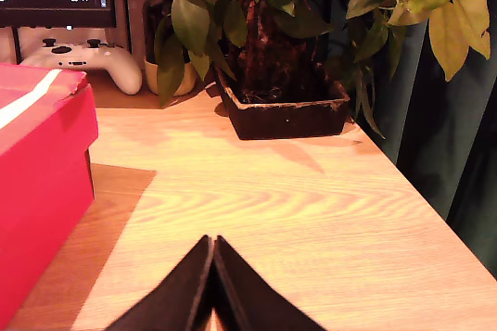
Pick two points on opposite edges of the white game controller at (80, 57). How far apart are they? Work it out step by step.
Real size ≈ 13.4 cm
Opposite edges: (43, 47), (141, 74)
Apparent size = √((141 - 43)² + (74 - 47)²) = 102 px
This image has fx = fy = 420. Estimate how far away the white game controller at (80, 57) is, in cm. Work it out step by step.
Distance from the camera = focal length × real size / apparent size = 420 × 13.4 / 102 = 55.2 cm
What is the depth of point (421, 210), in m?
0.356
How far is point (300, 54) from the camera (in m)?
0.481
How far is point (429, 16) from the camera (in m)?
0.352
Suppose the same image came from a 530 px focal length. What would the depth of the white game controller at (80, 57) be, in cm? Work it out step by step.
Distance from the camera = focal length × real size / apparent size = 530 × 13.4 / 102 = 69.6 cm
